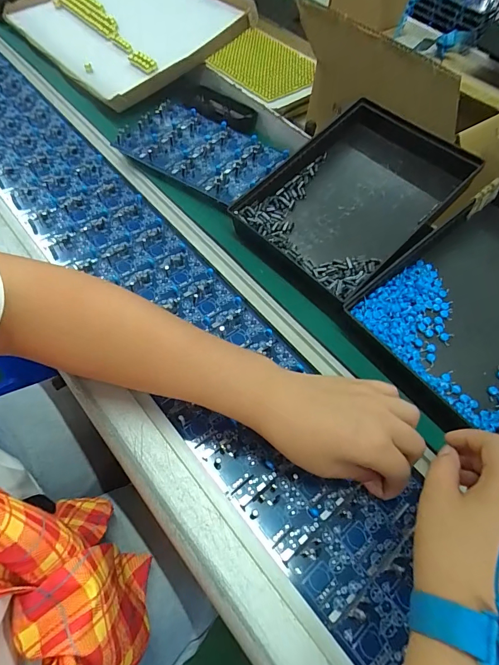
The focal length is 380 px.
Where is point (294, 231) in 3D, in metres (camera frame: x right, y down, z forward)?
(0.051, -0.116, 0.433)

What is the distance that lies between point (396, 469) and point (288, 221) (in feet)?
0.94

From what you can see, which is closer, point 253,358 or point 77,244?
point 253,358

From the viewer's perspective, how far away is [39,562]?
0.24m

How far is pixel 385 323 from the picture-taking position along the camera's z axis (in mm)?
359

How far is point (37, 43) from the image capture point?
24.16 inches

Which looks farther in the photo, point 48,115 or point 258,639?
point 48,115

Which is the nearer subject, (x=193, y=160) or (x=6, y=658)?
(x=6, y=658)

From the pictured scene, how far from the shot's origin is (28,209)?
0.45 metres

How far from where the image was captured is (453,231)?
1.320 ft

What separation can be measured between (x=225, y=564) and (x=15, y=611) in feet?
0.46

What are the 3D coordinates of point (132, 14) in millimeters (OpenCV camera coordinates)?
(-218, -593, 714)

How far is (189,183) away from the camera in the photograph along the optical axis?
0.47 metres

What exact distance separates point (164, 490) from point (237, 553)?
0.232 ft

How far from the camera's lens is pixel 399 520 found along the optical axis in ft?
1.00

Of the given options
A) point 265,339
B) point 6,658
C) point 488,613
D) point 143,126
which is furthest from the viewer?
point 143,126

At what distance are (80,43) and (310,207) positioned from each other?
471mm

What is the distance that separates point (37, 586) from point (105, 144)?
0.49 meters

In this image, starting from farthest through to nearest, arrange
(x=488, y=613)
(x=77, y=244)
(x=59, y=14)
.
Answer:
(x=59, y=14), (x=77, y=244), (x=488, y=613)

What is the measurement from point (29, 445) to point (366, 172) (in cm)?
52.3

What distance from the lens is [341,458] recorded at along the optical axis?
26.9 centimetres

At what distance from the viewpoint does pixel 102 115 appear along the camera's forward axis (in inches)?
20.74

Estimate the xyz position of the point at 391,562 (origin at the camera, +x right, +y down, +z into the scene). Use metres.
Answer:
(0.108, 0.175, 0.286)
